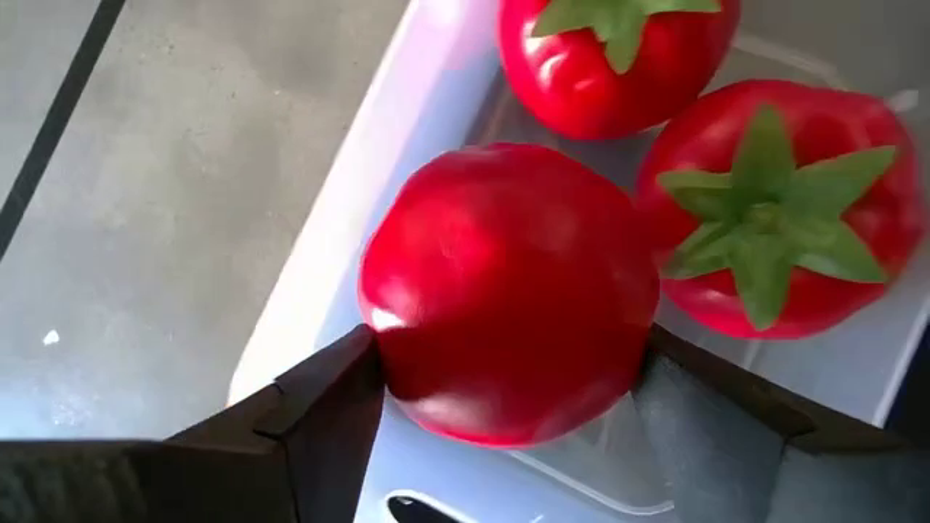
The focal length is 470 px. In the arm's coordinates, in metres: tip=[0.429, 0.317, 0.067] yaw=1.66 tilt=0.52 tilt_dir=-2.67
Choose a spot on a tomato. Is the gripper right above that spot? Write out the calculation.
Tomato: pixel (507, 291)
Where the gripper would land: (511, 347)
Gap right in the picture: about 0.002 m
Gap up in the picture: about 0.012 m
Picture right, in the arm's axes = (cos(yaw), sin(yaw)) = (cos(1.66), sin(1.66)) = (-0.089, 0.996)
Picture up, in the arm's axes = (-sin(yaw), cos(yaw)) = (-0.996, -0.089)
Move = gap right * picture right + gap up * picture up = 0.002 * (-0.089, 0.996) + 0.012 * (-0.996, -0.089) = (-0.012, 0.001) m
Goal = tip + move = (0.429, 0.317) + (-0.012, 0.001) = (0.417, 0.318) m
Length of the move = sqrt((-0.012)^2 + 0.001^2) = 0.012 m
Lined up (within 0.02 m)? 0.012 < 0.02, so yes
